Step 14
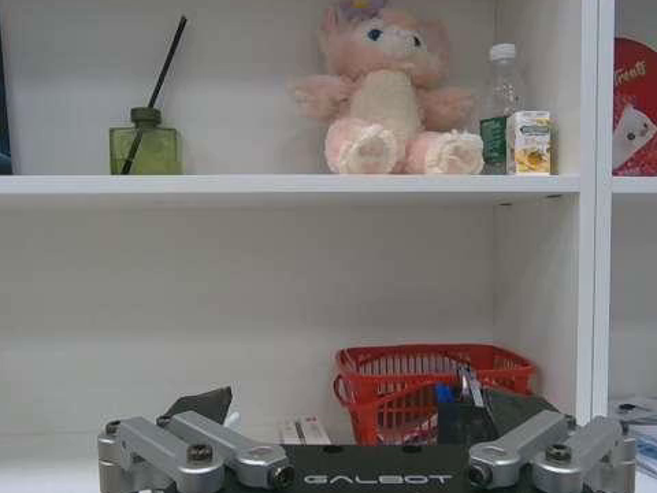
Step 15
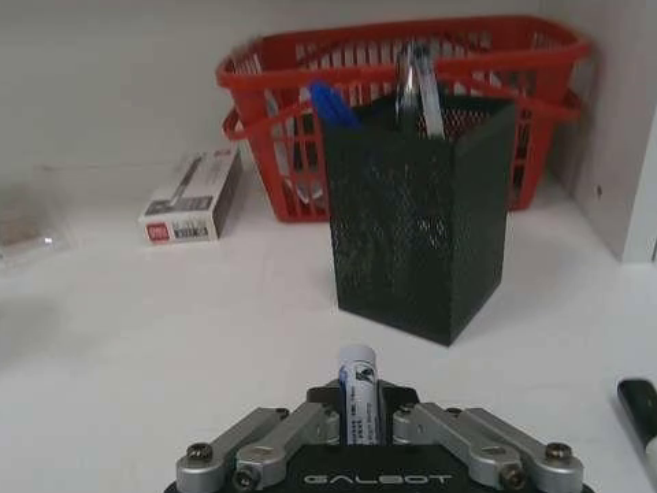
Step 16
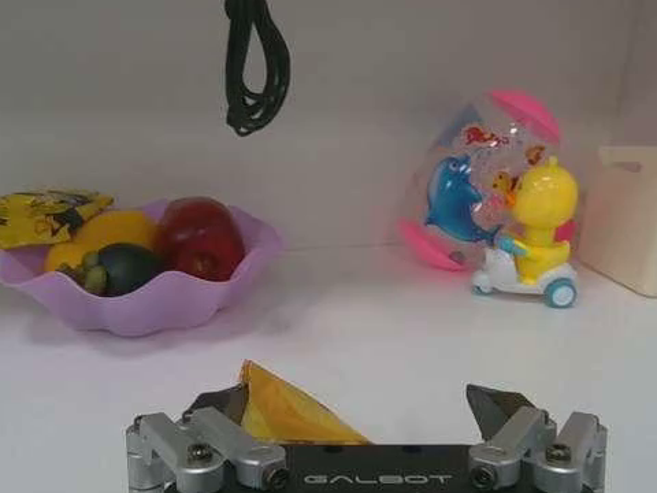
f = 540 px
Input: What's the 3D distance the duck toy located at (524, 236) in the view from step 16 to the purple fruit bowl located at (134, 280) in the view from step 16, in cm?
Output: 31.9
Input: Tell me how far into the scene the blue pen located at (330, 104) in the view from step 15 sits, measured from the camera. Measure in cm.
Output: 25.0
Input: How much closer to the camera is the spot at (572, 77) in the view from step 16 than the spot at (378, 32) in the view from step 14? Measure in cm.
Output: 10.6
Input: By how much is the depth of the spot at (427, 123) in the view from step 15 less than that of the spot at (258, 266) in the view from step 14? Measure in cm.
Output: 50.7
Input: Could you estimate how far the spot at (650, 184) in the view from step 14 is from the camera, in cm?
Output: 59.9
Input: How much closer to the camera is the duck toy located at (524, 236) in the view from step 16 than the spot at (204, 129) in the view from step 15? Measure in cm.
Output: 8.7
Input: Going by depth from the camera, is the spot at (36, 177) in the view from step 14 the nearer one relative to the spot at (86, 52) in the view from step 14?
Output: yes
